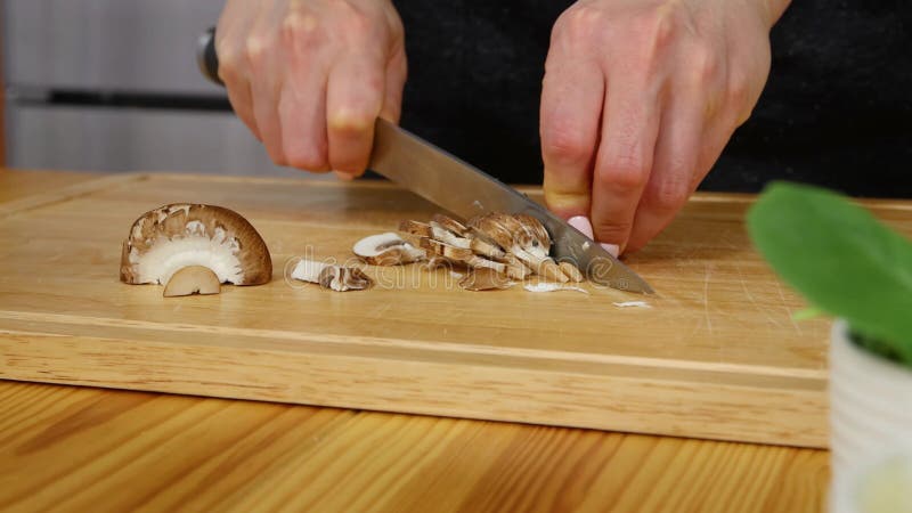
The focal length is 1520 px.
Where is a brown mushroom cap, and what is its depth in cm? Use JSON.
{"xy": [194, 245], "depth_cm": 58.3}
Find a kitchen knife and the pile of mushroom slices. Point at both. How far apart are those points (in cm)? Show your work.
Kitchen knife: pixel (467, 189), depth ~ 65.3 cm
Pile of mushroom slices: pixel (477, 250), depth ~ 60.4 cm
Gap in the image plane ~ 2.6 cm
Depth gap = 65.3 - 60.4 = 4.9 cm
Distance = sqrt(gap in the image plane**2 + depth gap**2) = sqrt(2.6**2 + 4.9**2) = 5.5 cm
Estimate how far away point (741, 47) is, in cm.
63.7
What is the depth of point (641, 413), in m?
0.470
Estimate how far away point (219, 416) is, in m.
0.484
